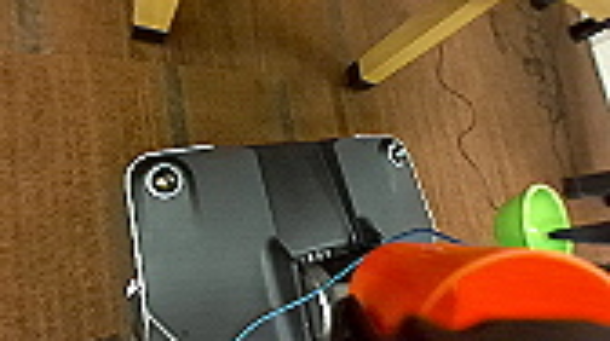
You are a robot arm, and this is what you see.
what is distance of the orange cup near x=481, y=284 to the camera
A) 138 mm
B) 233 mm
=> A
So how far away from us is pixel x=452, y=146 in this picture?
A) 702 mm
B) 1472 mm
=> B
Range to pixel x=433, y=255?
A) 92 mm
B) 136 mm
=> B
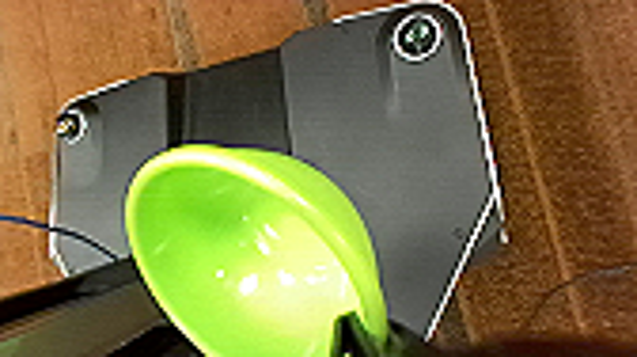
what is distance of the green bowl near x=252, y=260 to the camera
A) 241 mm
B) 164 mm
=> B
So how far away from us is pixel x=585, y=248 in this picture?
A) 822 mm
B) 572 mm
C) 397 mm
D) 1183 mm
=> B
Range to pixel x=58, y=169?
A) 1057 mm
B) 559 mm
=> B
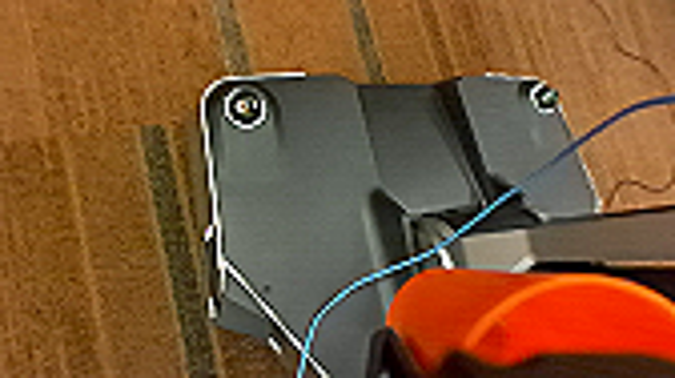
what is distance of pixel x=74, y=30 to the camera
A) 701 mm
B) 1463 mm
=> A
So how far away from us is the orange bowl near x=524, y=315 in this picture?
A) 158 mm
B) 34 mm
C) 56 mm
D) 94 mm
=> A
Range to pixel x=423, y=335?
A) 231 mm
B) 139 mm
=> B
